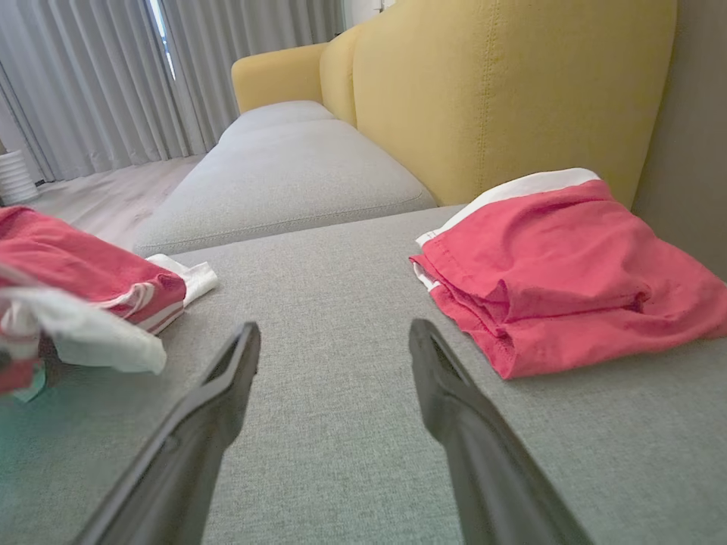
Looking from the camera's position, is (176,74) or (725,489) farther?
(176,74)

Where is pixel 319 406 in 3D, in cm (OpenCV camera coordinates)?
(-2.5, 7.7, 20.8)

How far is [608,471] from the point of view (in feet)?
0.561

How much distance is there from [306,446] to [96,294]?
17.1 centimetres

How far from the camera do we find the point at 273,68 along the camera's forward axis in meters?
2.534

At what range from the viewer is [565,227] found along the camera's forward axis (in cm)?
29.3

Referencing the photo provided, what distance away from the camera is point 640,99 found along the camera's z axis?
58.8 cm

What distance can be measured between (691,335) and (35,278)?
1.259ft

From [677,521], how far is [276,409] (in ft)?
0.625

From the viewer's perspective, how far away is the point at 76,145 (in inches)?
126.07

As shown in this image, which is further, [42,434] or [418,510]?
[42,434]

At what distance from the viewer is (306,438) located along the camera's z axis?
0.191 metres

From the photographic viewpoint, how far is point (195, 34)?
10.092 feet

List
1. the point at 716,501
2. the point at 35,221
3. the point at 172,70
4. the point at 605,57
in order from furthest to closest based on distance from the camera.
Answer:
the point at 172,70
the point at 605,57
the point at 35,221
the point at 716,501

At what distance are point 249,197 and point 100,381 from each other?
493 mm

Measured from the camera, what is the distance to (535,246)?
27.9 cm

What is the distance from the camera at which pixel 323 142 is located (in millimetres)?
1034

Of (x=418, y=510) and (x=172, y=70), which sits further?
(x=172, y=70)

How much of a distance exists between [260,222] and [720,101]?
2.222ft

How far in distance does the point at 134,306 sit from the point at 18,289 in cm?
6.4

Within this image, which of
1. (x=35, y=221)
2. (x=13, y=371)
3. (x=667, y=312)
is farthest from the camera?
(x=35, y=221)

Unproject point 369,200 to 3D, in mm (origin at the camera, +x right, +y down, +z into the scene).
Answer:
(10, -123, 653)

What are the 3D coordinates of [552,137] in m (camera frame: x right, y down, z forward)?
(0.276, -0.198, 0.588)
